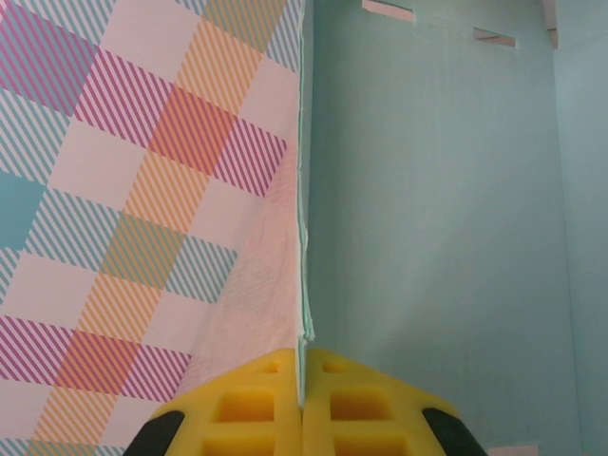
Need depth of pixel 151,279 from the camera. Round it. It's 52cm away.
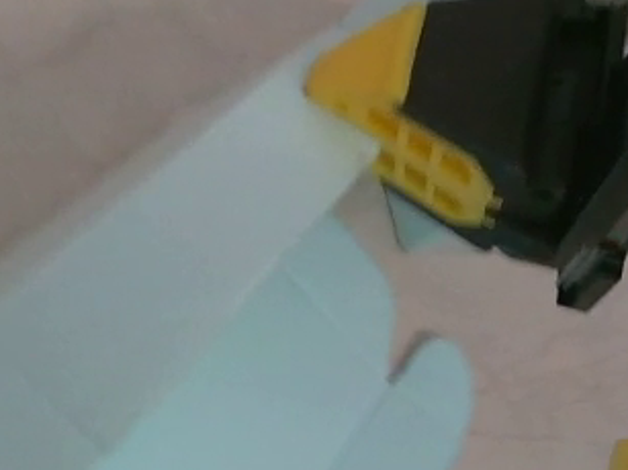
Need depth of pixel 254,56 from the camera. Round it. It's 37cm away.
